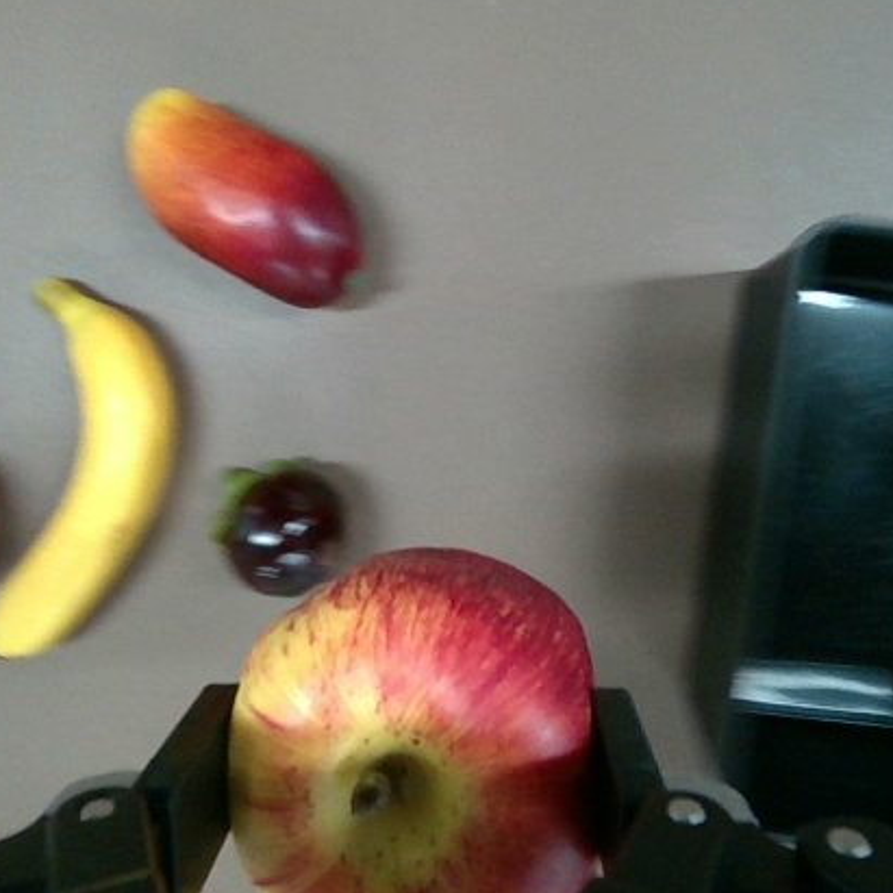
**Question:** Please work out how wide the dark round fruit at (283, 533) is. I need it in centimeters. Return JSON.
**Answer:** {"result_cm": 4.8}

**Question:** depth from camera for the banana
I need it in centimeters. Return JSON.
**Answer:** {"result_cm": 39.7}

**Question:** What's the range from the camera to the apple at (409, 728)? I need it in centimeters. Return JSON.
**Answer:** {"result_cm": 13.4}

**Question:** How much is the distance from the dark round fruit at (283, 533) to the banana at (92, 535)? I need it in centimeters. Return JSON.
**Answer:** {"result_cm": 9.7}

